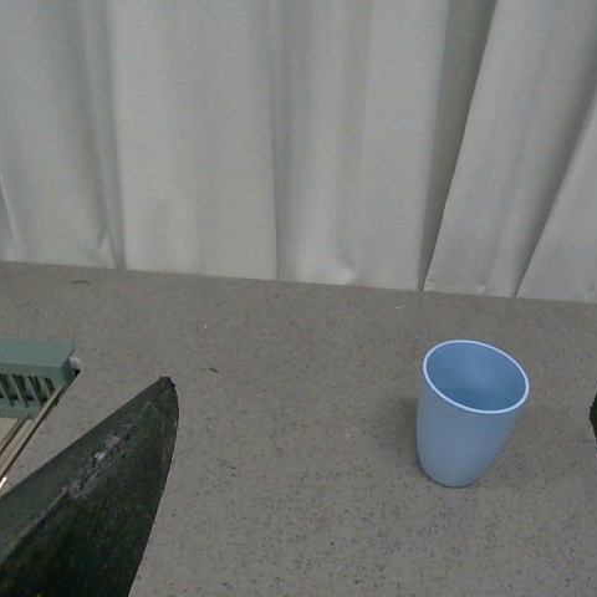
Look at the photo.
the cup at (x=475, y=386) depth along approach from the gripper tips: 0.249 meters
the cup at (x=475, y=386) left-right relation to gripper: right
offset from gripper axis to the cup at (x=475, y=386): right: 0.109 meters, down: 0.200 meters
